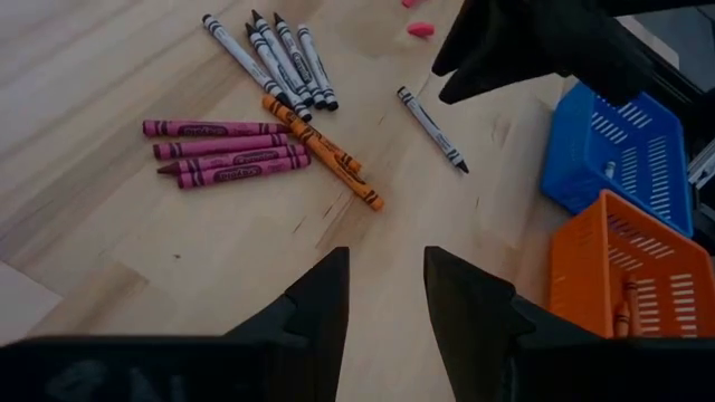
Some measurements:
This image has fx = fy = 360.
If the outermost magenta crayon at (158, 127) is towed to the right on screen, is it being pulled toward the orange crayon at (308, 135)?
A: yes
B: no
A: yes
Rotate the picture so its right edge becomes the top. Is the orange crayon at (308, 135) now above or below the outermost magenta crayon at (158, 127)?
A: above
B: below
A: above
Sharing only one half of the picture, right or left, which half would mostly show the orange basket at (641, 245)?
A: left
B: right
B: right
